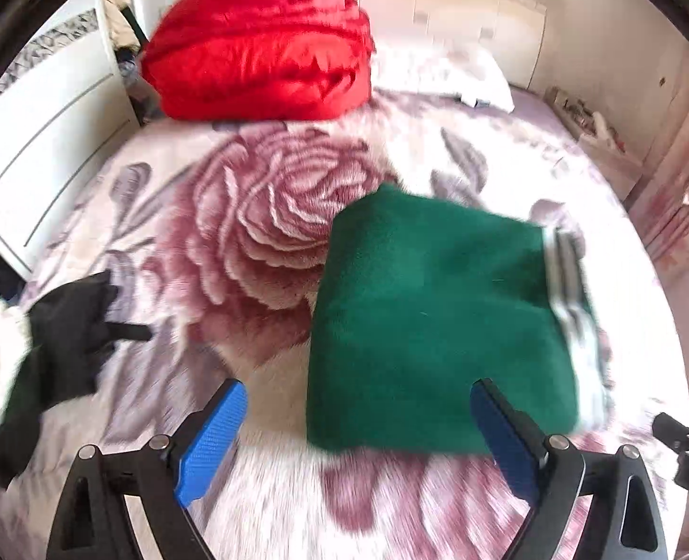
The depth of the spot at pixel (304, 361) is 31.1 centimeters.
The 3D distance between the spot at pixel (425, 68) and the spot at pixel (356, 93) comes to 36.2 centimeters.
Seen from the camera, the spot at pixel (356, 93) lies at a depth of 58.8 centimeters.
Along the camera's viewing axis, the spot at pixel (212, 276) is 36.7 centimeters out.
